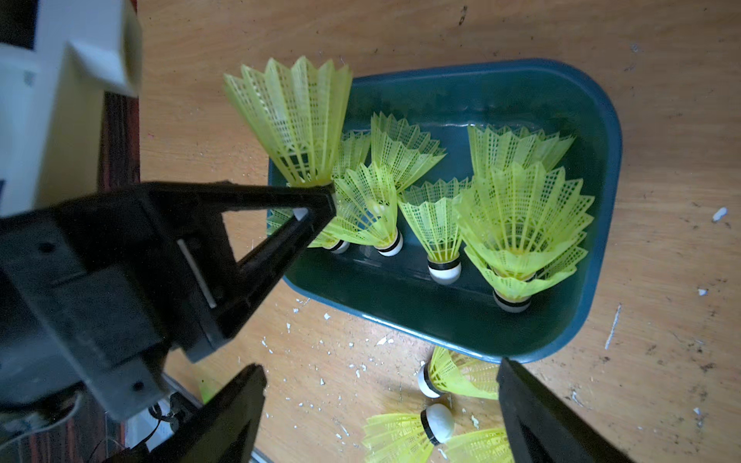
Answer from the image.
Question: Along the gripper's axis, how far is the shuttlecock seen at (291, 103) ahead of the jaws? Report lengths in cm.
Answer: 10.0 centimetres

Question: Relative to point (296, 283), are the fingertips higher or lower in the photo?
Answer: lower

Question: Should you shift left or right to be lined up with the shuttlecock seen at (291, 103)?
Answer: left

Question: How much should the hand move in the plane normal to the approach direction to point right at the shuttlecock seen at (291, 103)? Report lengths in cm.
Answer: 4.8 centimetres to the left; 8.2 centimetres up

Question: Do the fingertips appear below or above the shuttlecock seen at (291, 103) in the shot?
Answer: below

